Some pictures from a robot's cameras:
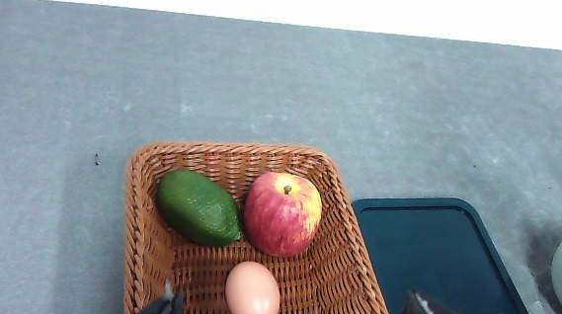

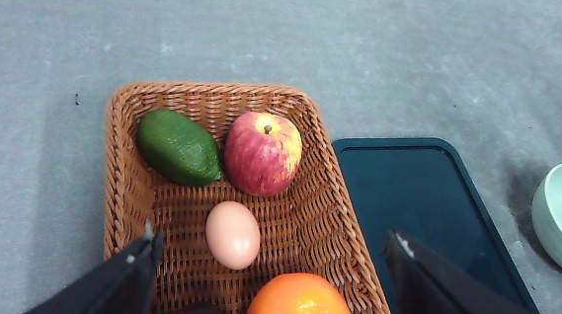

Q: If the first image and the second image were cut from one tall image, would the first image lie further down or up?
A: up
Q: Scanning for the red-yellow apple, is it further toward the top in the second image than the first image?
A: yes
